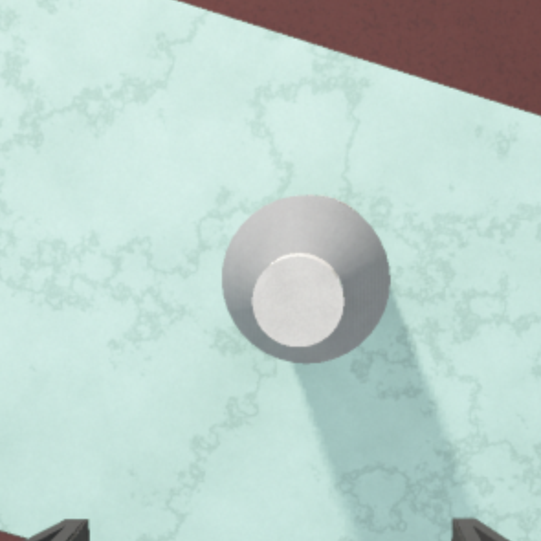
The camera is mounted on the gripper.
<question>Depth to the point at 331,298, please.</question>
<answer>The camera is 24.9cm from the point at 331,298.</answer>
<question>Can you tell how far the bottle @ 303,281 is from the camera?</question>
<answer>24.9cm, roughly.</answer>
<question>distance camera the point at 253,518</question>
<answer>I'd estimate 47.1cm.</answer>
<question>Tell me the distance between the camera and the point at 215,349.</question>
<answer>About 46.3cm from the camera.</answer>
